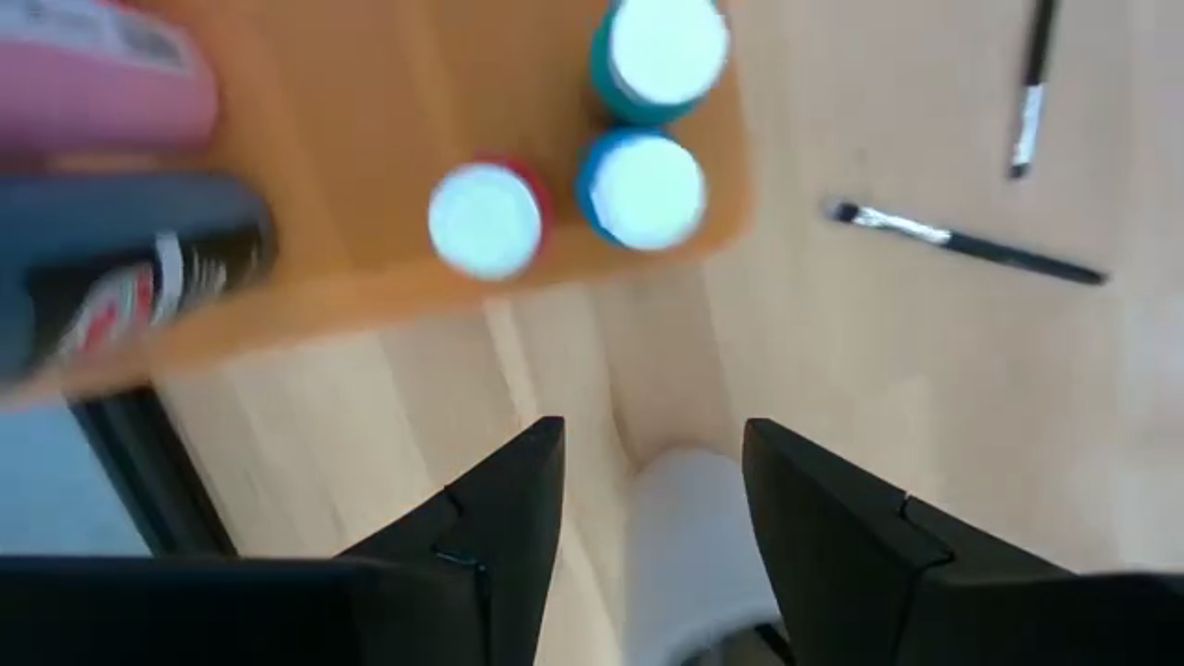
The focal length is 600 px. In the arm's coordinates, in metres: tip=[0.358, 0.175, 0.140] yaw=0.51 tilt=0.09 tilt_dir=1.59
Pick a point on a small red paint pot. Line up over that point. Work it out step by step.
Small red paint pot: at (491, 202)
Going straight down, the gripper lands at: (608, 289)
Gap right in the picture ~ -0.034 m
Gap up in the picture ~ 0.041 m
Picture right, in the arm's axes = (cos(yaw), sin(yaw)) = (cos(0.51), sin(0.51)) = (0.873, 0.488)
Picture up, in the arm's axes = (-sin(yaw), cos(yaw)) = (-0.488, 0.873)
Move = gap right * picture right + gap up * picture up = -0.034 * (0.873, 0.488) + 0.041 * (-0.488, 0.873) = (-0.050, 0.019) m
Target = tip + move = (0.358, 0.175) + (-0.050, 0.019) = (0.308, 0.194) m
Distance to move = sqrt((-0.050)**2 + 0.019**2) = 0.053 m
Already lined up (within 0.02 m)? 0.053 >= 0.02, so no
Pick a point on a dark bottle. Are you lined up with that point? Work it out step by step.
Dark bottle: at (130, 248)
Going straight down, the gripper lands at: (608, 289)
Gap right in the picture ~ -0.129 m
Gap up in the picture ~ 0.030 m
Picture right, in the arm's axes = (cos(yaw), sin(yaw)) = (cos(0.51), sin(0.51)) = (0.873, 0.488)
Picture up, in the arm's axes = (-sin(yaw), cos(yaw)) = (-0.488, 0.873)
Move = gap right * picture right + gap up * picture up = -0.129 * (0.873, 0.488) + 0.030 * (-0.488, 0.873) = (-0.127, -0.037) m
Target = tip + move = (0.358, 0.175) + (-0.127, -0.037) = (0.231, 0.138) m
Distance to move = sqrt((-0.127)**2 + (-0.037)**2) = 0.132 m
Lined up (within 0.02 m)? 0.132 >= 0.02, so no
